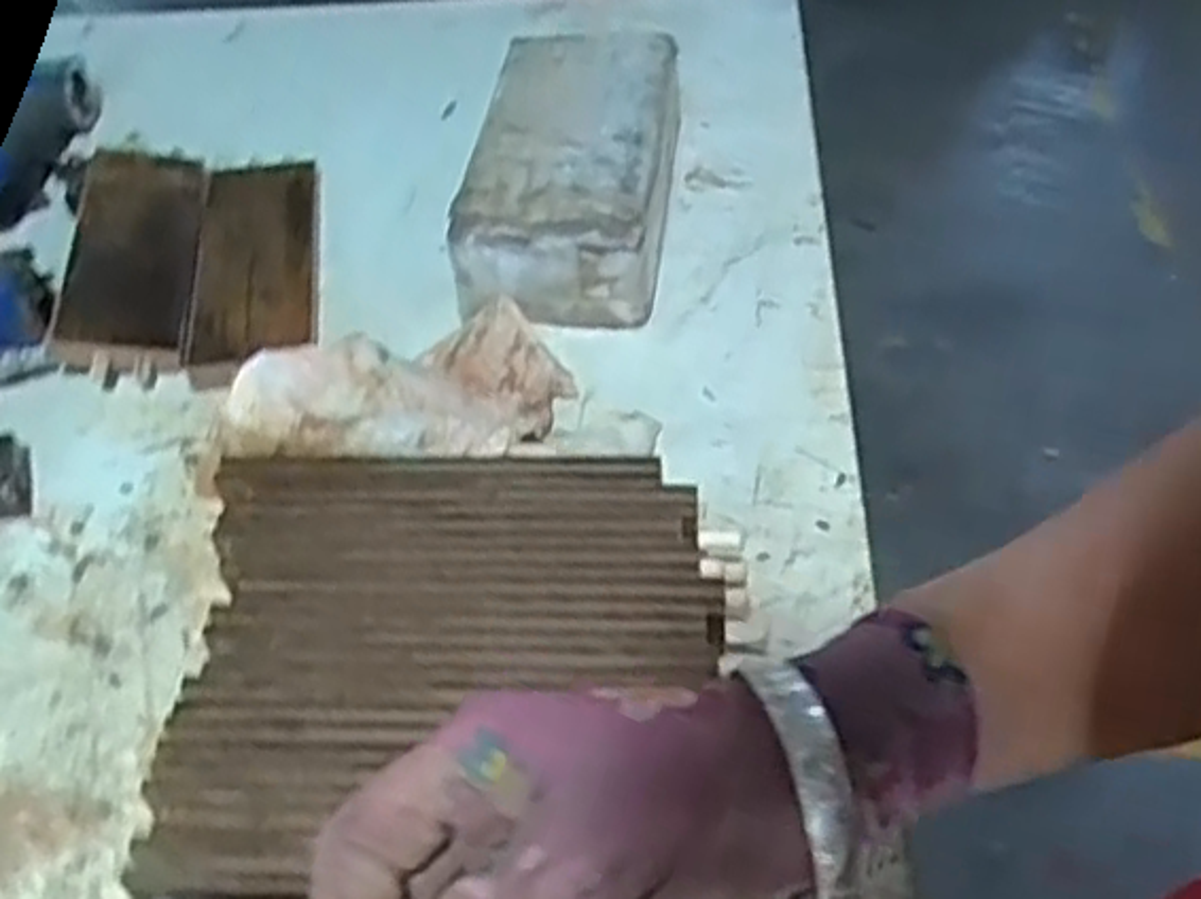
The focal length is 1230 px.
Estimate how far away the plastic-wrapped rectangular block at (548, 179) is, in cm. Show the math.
Endpoints: (563, 35), (563, 326)
Physical size ≈ 16.5 cm
Size in the image = 326 - 35 = 291 px
Distance from the camera = focal length · physical size / size in the image = 1230 · 16.5 / 291 = 69.7 cm
